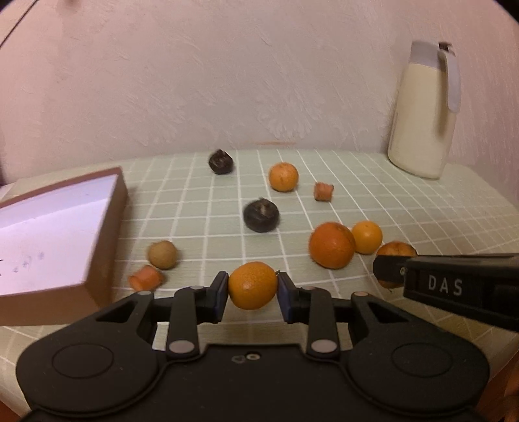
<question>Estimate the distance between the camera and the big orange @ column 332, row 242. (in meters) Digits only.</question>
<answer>0.195</answer>
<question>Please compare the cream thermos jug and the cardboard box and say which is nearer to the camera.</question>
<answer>cardboard box</answer>
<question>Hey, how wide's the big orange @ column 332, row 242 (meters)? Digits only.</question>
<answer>0.042</answer>
